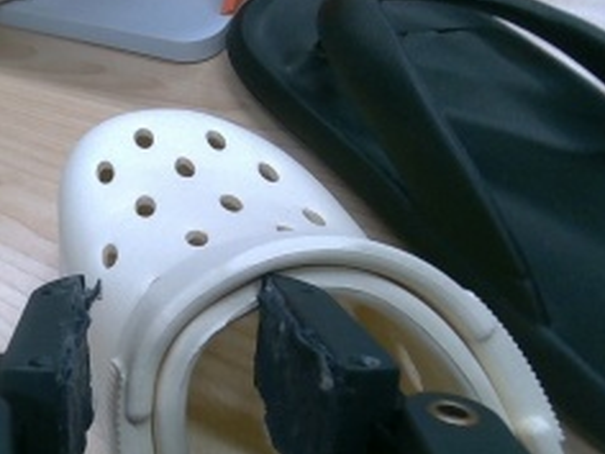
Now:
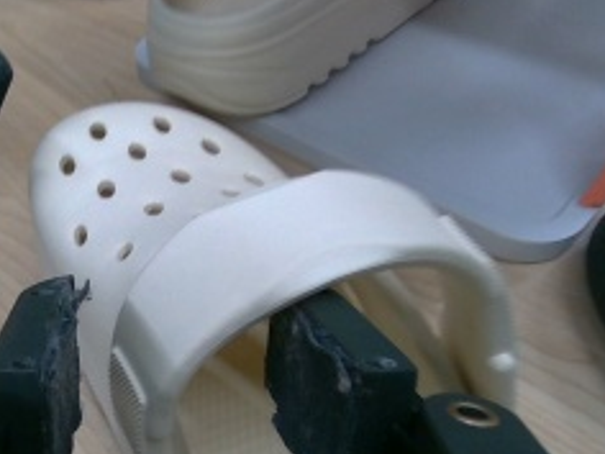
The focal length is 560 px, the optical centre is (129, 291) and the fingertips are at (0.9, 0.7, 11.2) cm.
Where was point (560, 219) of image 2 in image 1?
[210, 23]
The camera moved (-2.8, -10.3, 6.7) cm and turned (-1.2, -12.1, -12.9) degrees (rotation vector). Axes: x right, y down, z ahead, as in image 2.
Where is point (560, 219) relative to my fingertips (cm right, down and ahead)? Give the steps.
In image 1: (210, 23)
Lens distortion: small
Corrected for the turn = (210, 23) rotated by (1.2, 12.1, 12.9) degrees = (403, 31)
Disparity in y = 31 - 219 = -188 px
Pixels from centre = 31 - 291 = -260 px
Depth = (focal length × move down - pixels from centre × move ahead) / disparity = (560 × (-10.3) - (-260) × 6.7) / (-188) = (-5768 - (-1742)) / (-188) = -4026 / (-188) = 21.4 cm
Right of the camera ≈ 16.7 cm
Down from the camera ≈ -2.8 cm
From the fingertips = (right, down, depth) - fingertips = (16.7, -2.8, 21.4) - (0.9, 0.7, 11.2) = (15.8, -3.5, 10.2) cm
Between the fingers? no
